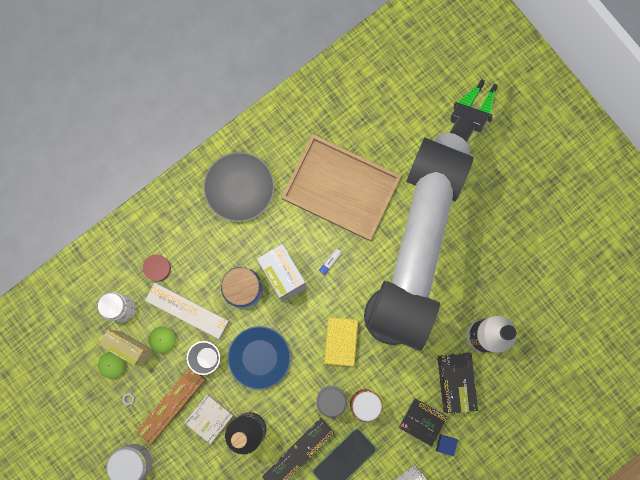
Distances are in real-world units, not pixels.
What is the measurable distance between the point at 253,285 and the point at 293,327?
0.157 metres

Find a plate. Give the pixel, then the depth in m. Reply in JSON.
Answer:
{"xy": [259, 357], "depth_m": 2.216}

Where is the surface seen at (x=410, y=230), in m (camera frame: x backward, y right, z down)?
(-1.920, 0.178, -0.019)

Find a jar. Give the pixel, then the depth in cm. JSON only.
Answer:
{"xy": [129, 463], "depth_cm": 208.9}

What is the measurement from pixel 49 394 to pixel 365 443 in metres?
0.723

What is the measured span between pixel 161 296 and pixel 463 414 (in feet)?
2.402

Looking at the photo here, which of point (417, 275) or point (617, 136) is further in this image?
point (617, 136)

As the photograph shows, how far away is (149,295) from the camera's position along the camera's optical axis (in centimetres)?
219.7

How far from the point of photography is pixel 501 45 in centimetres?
230.8

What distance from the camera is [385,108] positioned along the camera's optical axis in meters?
2.290

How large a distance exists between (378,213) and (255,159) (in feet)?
1.016

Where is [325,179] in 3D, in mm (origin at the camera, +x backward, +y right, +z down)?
(-2266, 13, -141)

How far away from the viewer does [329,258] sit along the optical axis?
2.231 meters

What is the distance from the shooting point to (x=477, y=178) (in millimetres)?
2270

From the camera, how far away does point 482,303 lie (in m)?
2.235

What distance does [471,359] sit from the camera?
214.0 cm

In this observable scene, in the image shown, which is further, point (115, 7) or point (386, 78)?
point (115, 7)

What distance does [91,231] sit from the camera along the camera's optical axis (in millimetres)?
2255

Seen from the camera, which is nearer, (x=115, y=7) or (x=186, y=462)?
(x=186, y=462)
